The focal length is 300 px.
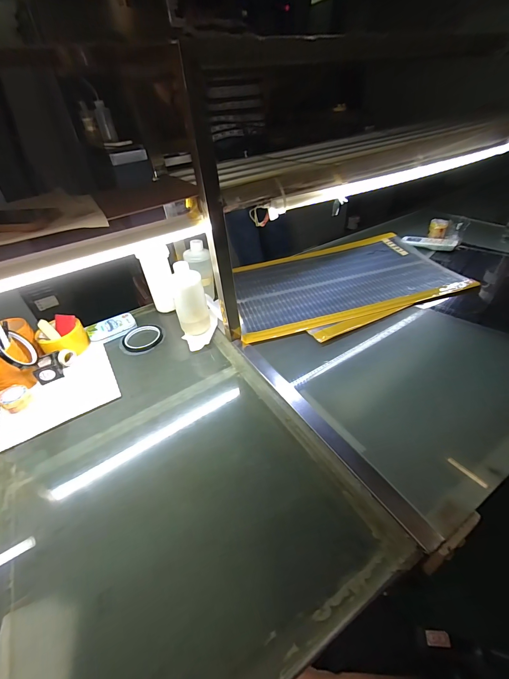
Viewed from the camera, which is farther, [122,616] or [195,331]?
[195,331]

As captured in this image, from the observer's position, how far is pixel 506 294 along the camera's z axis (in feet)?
3.59

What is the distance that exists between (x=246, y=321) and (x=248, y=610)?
0.54 meters

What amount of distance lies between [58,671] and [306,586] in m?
0.28

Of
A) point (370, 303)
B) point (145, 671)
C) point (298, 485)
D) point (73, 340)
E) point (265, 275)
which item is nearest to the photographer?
point (145, 671)

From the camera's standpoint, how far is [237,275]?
1.00 metres

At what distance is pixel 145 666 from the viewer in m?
0.32

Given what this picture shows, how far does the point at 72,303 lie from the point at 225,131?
3.892ft

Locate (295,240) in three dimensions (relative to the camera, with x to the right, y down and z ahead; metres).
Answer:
(0.308, -0.749, 2.277)

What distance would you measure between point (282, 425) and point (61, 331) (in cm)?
56.1

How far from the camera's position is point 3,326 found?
0.59 metres

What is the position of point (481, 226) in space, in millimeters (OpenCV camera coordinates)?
(821, -407, 1087)

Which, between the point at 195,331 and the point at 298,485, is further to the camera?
the point at 195,331

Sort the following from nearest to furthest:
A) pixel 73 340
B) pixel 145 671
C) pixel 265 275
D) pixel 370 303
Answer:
pixel 145 671 → pixel 73 340 → pixel 370 303 → pixel 265 275

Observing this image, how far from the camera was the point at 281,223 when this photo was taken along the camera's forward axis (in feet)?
7.10

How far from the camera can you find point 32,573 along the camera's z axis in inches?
15.20

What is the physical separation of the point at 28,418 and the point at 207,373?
350 mm

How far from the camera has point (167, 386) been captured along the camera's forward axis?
2.001 feet

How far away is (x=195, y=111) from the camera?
0.43m

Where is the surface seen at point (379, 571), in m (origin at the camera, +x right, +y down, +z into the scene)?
(0.148, 0.275, 0.357)

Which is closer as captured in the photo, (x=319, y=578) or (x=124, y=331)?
(x=319, y=578)

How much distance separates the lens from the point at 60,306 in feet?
5.23

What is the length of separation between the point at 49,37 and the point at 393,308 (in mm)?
2253
